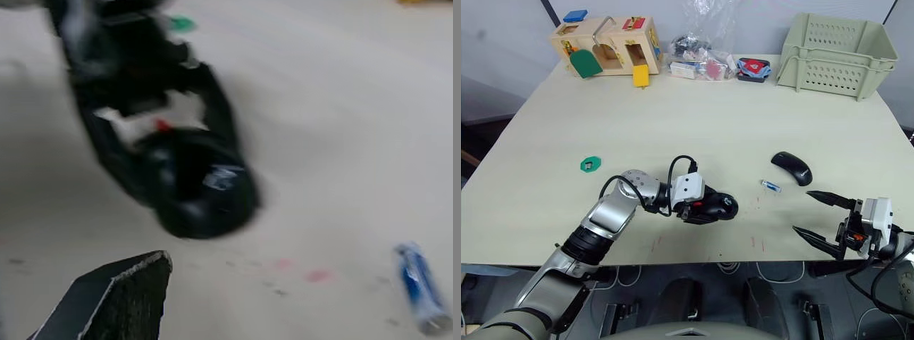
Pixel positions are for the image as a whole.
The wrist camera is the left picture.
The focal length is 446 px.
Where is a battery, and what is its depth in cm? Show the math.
Location: (419, 289)
Endpoints: (407, 294), (434, 282)
Size in the image = sqrt((434 - 407)**2 + (294 - 282)**2) = 30 px
Real size ~ 1.4 cm
Depth = focal length * real size / size in the image = 446 * 1.4 / 30 = 20.8 cm
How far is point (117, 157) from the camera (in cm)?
24.8
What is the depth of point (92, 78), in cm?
24.4
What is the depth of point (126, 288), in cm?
7.7
